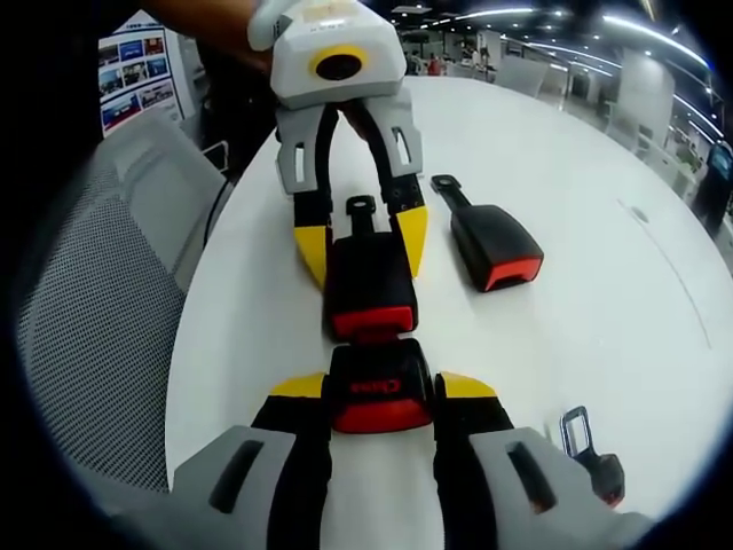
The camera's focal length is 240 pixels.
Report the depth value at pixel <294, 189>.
14.6 centimetres.
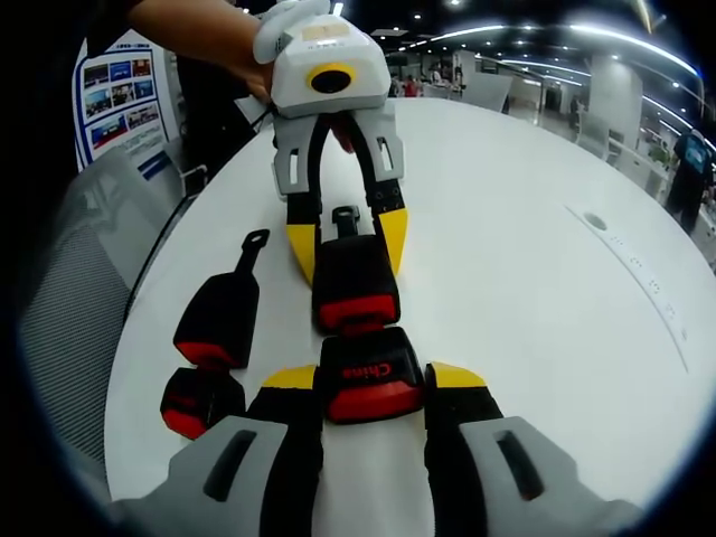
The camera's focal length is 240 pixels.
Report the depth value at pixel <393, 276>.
14.4 centimetres.
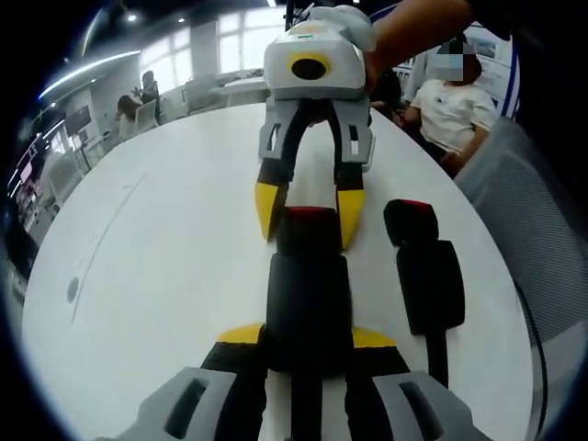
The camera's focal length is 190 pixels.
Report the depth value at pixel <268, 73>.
11.4 centimetres.
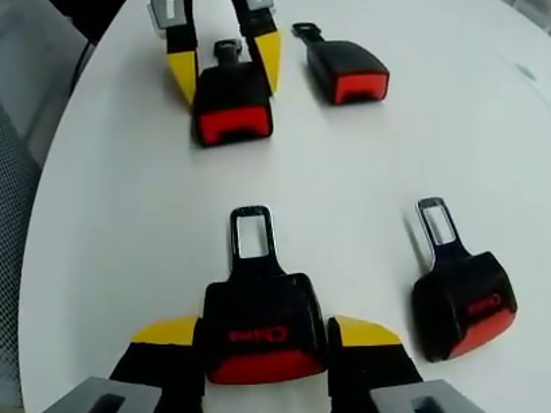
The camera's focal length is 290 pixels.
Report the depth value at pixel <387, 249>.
15.2 centimetres.
